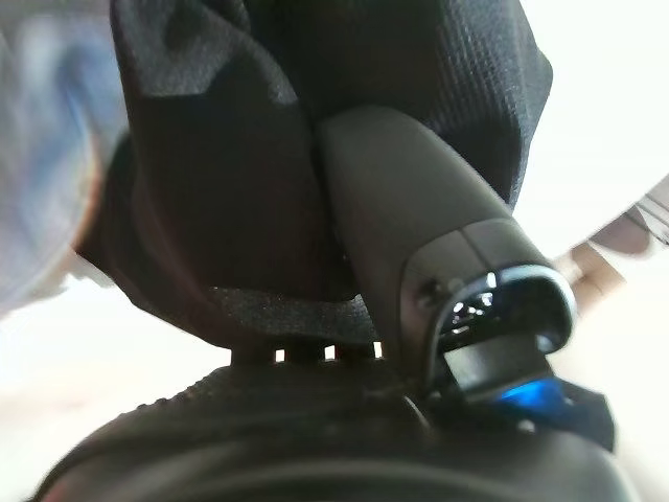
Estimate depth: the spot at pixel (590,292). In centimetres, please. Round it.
About 135 cm.
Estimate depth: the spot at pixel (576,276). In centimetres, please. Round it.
About 139 cm.
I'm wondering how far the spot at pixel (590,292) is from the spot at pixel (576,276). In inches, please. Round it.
My estimate is 3 in.
